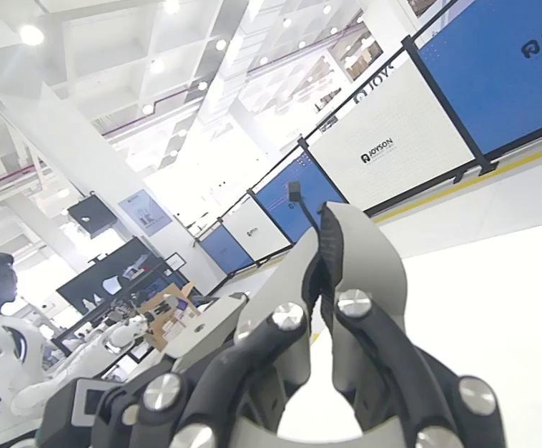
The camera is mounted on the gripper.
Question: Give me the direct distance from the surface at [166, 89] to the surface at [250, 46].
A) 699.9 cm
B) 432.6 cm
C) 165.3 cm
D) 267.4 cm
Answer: C)

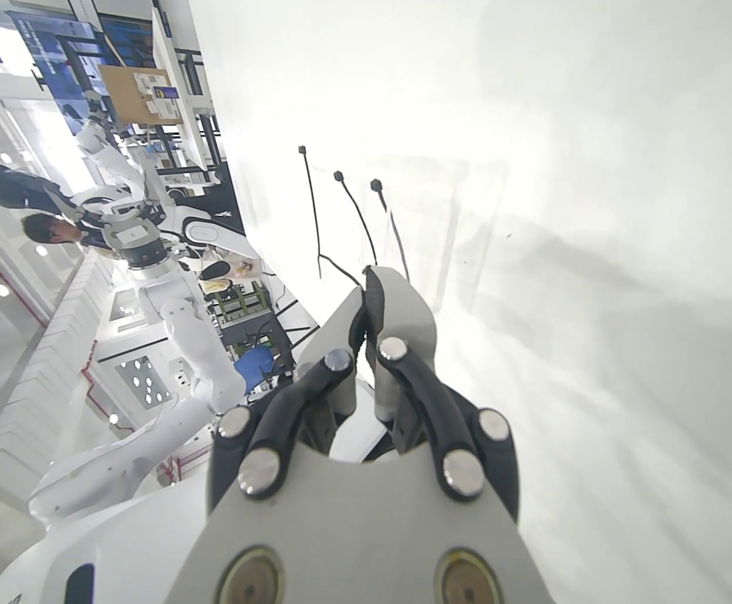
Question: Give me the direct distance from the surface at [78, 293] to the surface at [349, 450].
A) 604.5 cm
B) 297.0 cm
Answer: A)

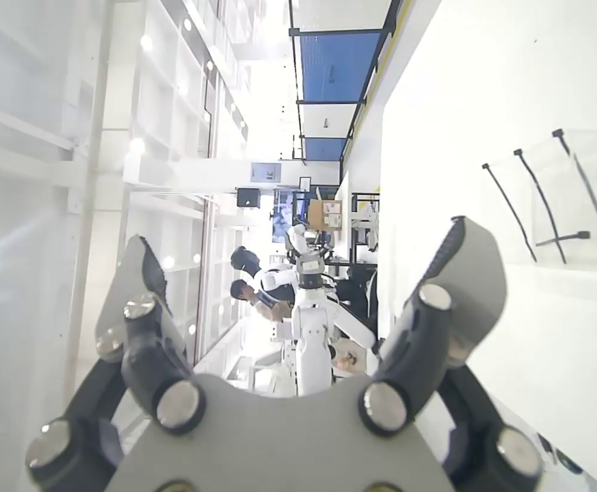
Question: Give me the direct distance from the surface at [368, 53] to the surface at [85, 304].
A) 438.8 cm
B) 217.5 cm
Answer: A)

